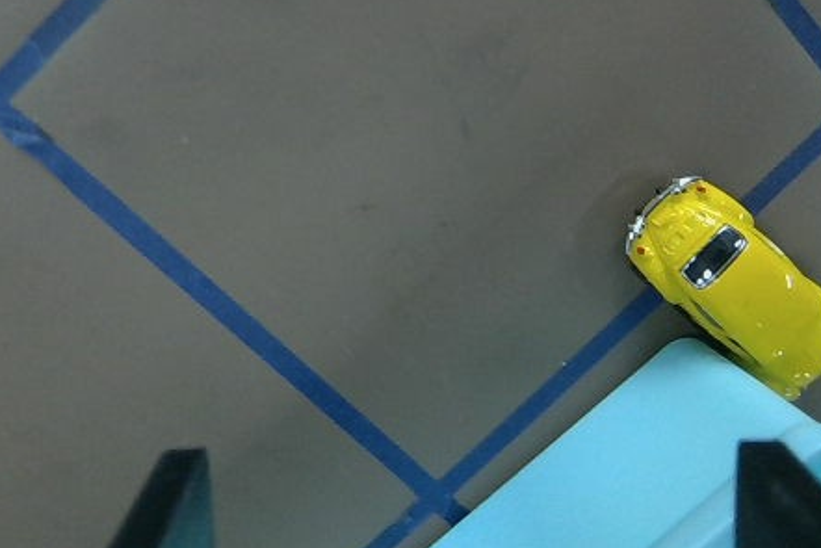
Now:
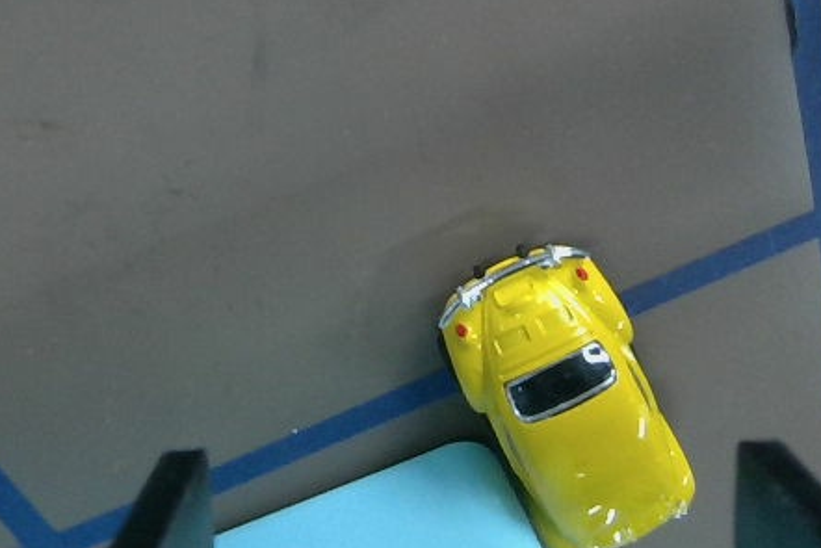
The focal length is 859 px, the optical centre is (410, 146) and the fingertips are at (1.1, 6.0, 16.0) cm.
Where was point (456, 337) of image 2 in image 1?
[639, 256]
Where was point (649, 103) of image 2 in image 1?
[700, 73]
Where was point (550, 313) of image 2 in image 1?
[690, 218]
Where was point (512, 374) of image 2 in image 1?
[681, 263]
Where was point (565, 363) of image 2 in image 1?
[711, 243]
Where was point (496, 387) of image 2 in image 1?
[676, 275]
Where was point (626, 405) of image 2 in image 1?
[767, 264]
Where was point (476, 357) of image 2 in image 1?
[656, 263]
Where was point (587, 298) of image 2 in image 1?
[711, 202]
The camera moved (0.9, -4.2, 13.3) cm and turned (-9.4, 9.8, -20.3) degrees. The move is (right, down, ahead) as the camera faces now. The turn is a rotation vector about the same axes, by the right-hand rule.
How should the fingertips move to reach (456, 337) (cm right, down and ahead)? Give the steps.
Same point in image 1: (639, 256)
Lens distortion: small
Without the rotation = (639, 256) rotated by (9.4, -9.8, 20.3) degrees = (462, 160)
Parallax in y = 160 − 337 = -177 px
Pixels from centre = 160 − 146 = 14 px
Depth = (focal length × move down − pixels from centre × move ahead) ÷ parallax = (859 × (-4.2) − 14 × 13.3) ÷ (-177) = (-3607.8 − 186.2) ÷ (-177) = -3794 ÷ (-177) = 21.4 cm
Right of the camera = (x − centre x) × depth ÷ focal length = (456 − 410) × 21.4 ÷ 859 = 1.1 cm
Down from the camera = (y − centre y) × depth ÷ focal length = (337 − 146) × 21.4 ÷ 859 = 4.8 cm
Offset = (right, down, depth) − fingertips = (1.1, 4.8, 21.4) − (1.1, 6.0, 16.0) = (0.0, -1.2, 5.4) cm
Between the fingers? no
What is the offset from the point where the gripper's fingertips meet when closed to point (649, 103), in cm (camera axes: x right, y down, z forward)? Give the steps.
Same point in image 1: (700, 73)
Lens distortion: small
Without the rotation = (700, 73) rotated by (9.4, -9.8, 20.3) degrees = (581, 15)
Parallax in y = 15 − 103 = -88 px
Pixels from centre = 15 − 146 = -131 px
Depth = (focal length × move down − pixels from centre × move ahead) ÷ parallax = (859 × (-4.2) − (-131) × 13.3) ÷ (-88) = (-3607.8 − (-1742.3)) ÷ (-88) = -1865.5 ÷ (-88) = 21.2 cm
Right of the camera = (x − centre x) × depth ÷ focal length = (649 − 410) × 21.2 ÷ 859 = 5.9 cm
Down from the camera = (y − centre y) × depth ÷ focal length = (103 − 146) × 21.2 ÷ 859 = -1.1 cm
Offset = (right, down, depth) − fingertips = (5.9, -1.1, 21.2) − (1.1, 6.0, 16.0) = (4.8, -7.1, 5.2) cm
Between the fingers? no
